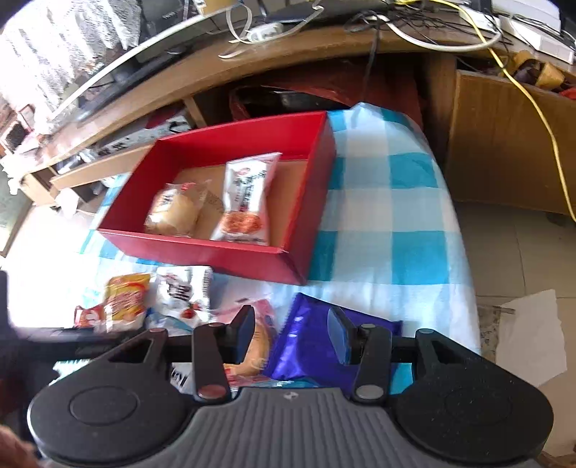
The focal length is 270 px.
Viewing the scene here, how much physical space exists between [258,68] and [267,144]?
109 millimetres

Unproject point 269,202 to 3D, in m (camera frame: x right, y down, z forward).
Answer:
(-0.025, -0.056, 0.310)

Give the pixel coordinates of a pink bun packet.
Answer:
(257, 345)

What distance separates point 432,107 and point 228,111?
366 mm

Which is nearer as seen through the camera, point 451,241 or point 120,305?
point 451,241

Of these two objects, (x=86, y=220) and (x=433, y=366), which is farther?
(x=86, y=220)

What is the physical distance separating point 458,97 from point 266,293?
32.7cm

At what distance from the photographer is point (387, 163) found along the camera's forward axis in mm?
290

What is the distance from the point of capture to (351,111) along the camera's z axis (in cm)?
33.2

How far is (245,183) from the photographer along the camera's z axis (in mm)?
305

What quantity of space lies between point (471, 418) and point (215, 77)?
40.5 centimetres

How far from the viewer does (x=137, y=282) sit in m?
0.278

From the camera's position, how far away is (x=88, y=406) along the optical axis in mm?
39

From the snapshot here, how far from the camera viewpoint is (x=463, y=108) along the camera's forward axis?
0.825 feet

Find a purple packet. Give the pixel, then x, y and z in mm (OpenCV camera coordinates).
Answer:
(306,341), at (12, 72, 203)

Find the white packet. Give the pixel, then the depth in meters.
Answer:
[248, 198], 0.291 meters

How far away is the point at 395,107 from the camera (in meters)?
0.400

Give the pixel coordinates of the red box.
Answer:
[202, 252]

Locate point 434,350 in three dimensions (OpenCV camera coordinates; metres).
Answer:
(0.045, 0.031, 0.071)

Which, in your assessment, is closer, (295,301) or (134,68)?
(295,301)

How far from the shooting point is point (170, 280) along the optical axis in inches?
10.87
